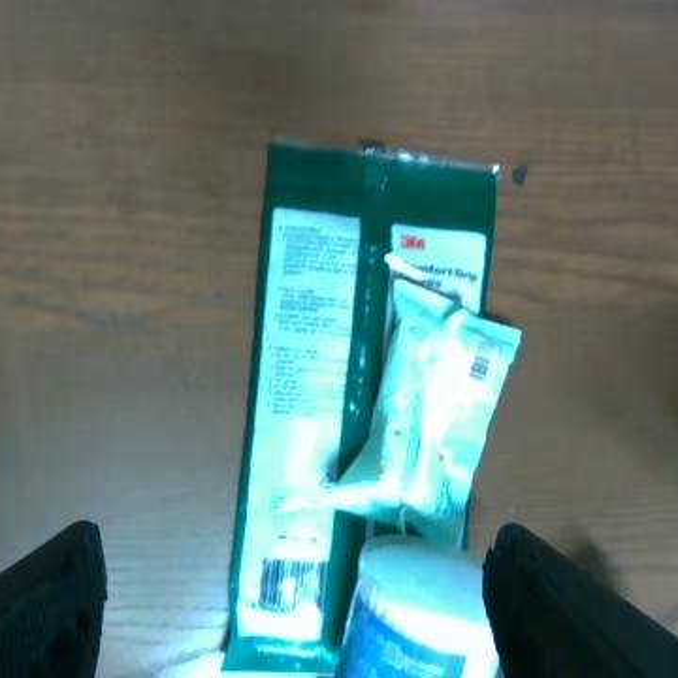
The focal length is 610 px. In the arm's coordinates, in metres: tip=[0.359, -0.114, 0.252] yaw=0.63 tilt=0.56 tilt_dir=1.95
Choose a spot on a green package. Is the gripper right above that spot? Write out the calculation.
Green package: pixel (371, 204)
Spot straight below the gripper: (216, 435)
Offset right in the picture ≈ 0.087 m
Offset up in the picture ≈ 0.136 m
Picture right, in the arm's axes = (cos(yaw), sin(yaw)) = (cos(0.63), sin(0.63)) = (0.808, 0.589)
Picture up, in the arm's axes = (-sin(yaw), cos(yaw)) = (-0.589, 0.808)
Move = offset right × picture right + offset up × picture up = 0.087 × (0.808, 0.589) + 0.136 × (-0.589, 0.808) = (-0.010, 0.161) m
New position = tip + move = (0.359, -0.114) + (-0.010, 0.161) = (0.349, 0.047) m
Distance to move = √((-0.010)² + 0.161²) = 0.161 m
Lined up (within 0.02 m)? 0.161 ≥ 0.02, so no
